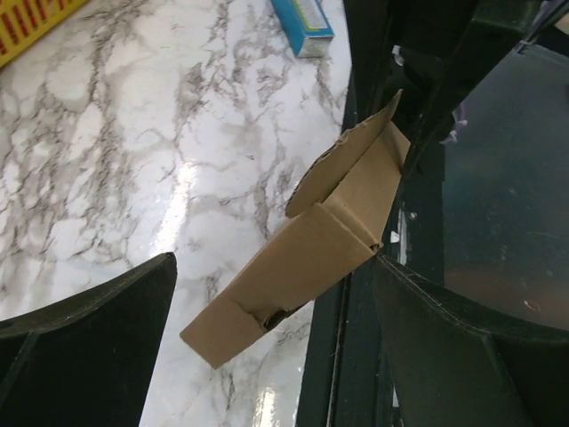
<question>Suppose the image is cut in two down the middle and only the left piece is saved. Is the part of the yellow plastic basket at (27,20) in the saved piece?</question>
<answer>yes</answer>
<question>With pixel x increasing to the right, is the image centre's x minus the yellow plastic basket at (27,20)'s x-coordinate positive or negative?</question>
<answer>positive</answer>
